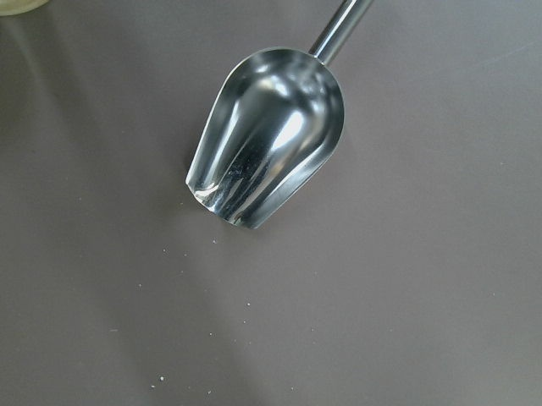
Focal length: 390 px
<question>How far does the spot at (x=113, y=197) lie from the point of view of this shot?</question>
<answer>13 inches</answer>
<question>At which pixel can you see the metal scoop, and how far away, in inches?</question>
<answer>(x=267, y=134), 12 inches</answer>
<question>Estimate the distance between the camera and the spot at (x=129, y=79).</question>
<answer>13 inches</answer>
